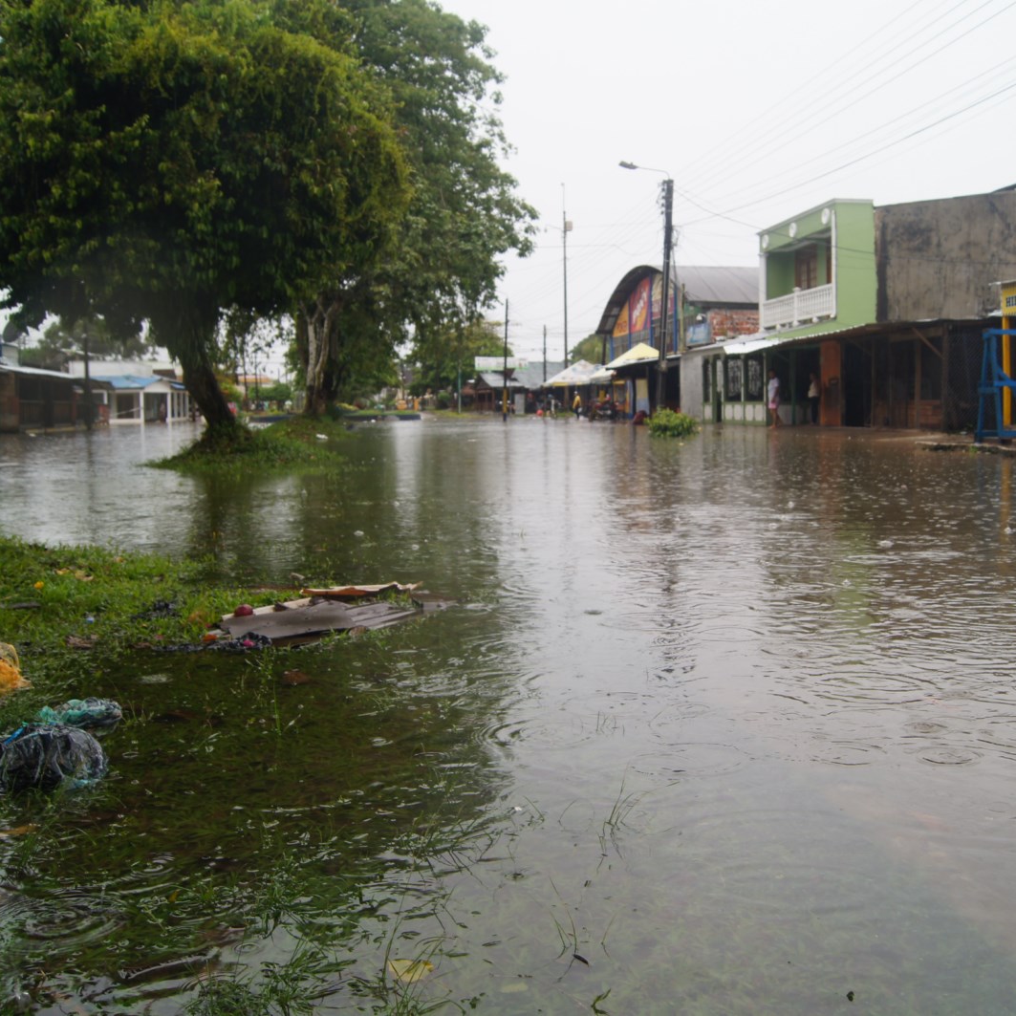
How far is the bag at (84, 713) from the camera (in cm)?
226.5
